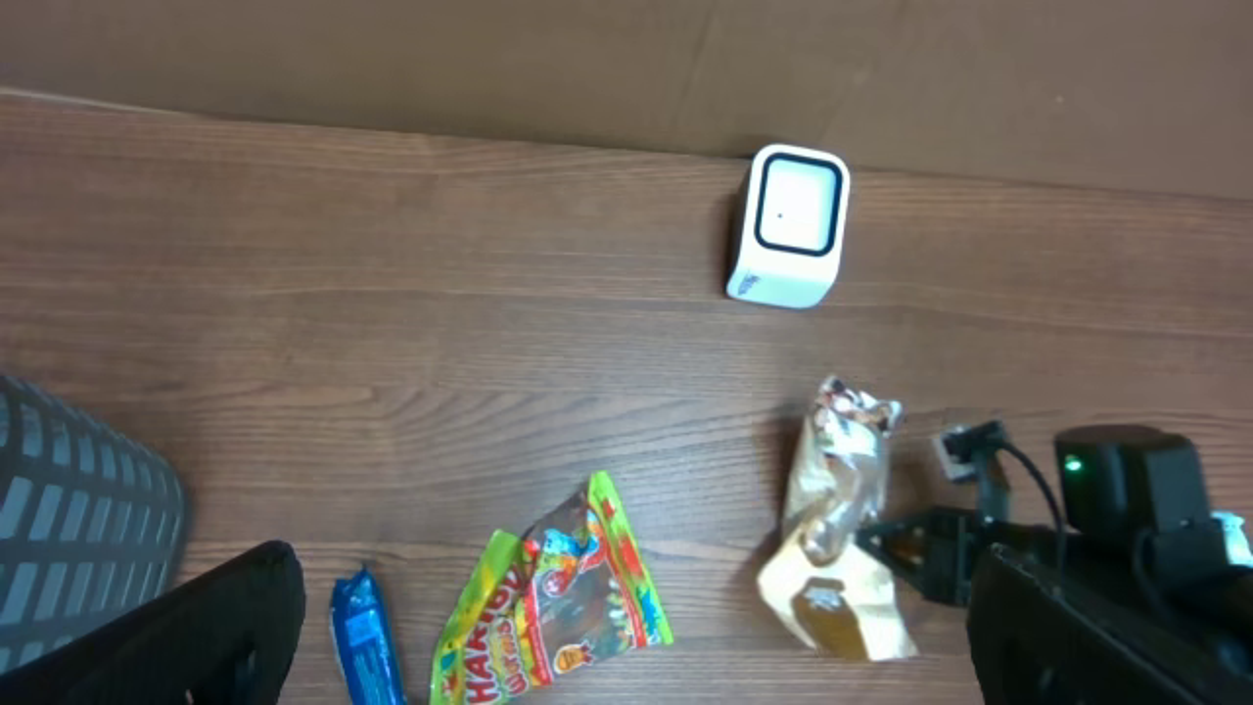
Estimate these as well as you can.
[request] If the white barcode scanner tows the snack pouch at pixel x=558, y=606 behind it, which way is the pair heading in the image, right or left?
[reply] right
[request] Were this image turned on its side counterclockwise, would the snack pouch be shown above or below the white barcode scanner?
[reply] below
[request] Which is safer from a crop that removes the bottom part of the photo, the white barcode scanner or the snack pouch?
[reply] the white barcode scanner
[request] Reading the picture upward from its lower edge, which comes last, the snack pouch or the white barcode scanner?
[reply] the white barcode scanner
